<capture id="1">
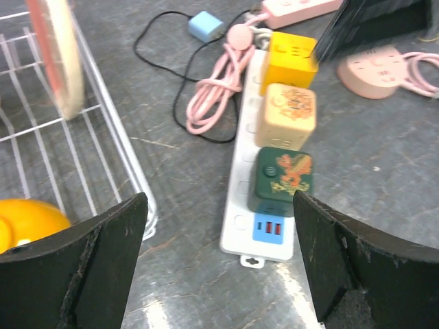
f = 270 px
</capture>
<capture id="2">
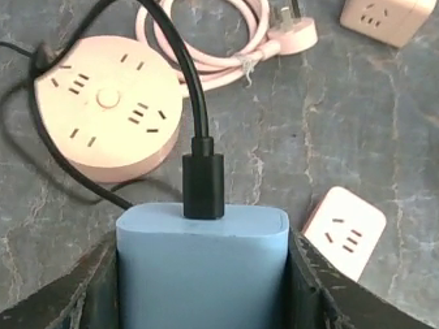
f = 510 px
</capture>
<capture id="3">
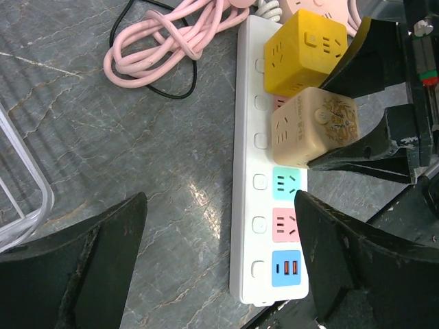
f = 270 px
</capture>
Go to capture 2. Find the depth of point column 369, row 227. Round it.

From the look of it, point column 369, row 227 is 0.34 m from the camera.

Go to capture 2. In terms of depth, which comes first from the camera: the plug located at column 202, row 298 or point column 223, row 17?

In the depth comparison of the plug located at column 202, row 298 and point column 223, row 17, the closer one is the plug located at column 202, row 298.

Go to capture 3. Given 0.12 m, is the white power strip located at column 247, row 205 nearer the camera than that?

No.

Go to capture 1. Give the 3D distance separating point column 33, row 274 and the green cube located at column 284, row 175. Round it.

Point column 33, row 274 and the green cube located at column 284, row 175 sit about 0.22 m from each other.

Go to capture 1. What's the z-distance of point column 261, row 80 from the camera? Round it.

The estimated depth of point column 261, row 80 from the camera is 0.36 m.

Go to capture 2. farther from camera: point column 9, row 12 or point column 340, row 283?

Of the pair point column 9, row 12 and point column 340, row 283, the one farther out is point column 9, row 12.

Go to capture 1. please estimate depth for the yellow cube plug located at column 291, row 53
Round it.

The yellow cube plug located at column 291, row 53 sits 0.33 m from the camera.

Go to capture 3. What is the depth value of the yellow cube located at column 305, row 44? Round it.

The camera depth at the yellow cube located at column 305, row 44 is 0.24 m.

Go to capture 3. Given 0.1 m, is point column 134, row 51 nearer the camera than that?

No.

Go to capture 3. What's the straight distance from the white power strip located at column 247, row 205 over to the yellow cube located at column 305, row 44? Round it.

Measured point to point, the white power strip located at column 247, row 205 and the yellow cube located at column 305, row 44 are 0.16 m apart.

